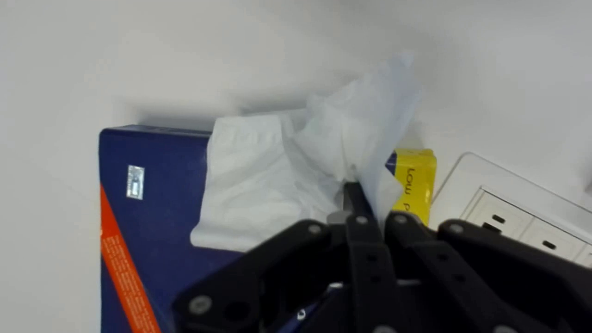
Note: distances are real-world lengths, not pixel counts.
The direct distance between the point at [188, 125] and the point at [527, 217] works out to 10.6 inches.
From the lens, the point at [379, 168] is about 6.0 inches away.
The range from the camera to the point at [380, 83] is 6.5 inches.
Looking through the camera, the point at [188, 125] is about 11.2 inches away.
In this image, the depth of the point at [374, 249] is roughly 4.0 inches.
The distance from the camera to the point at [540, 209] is 9.5 inches.
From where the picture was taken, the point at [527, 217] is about 9.6 inches away.
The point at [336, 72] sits 10.0 inches from the camera.
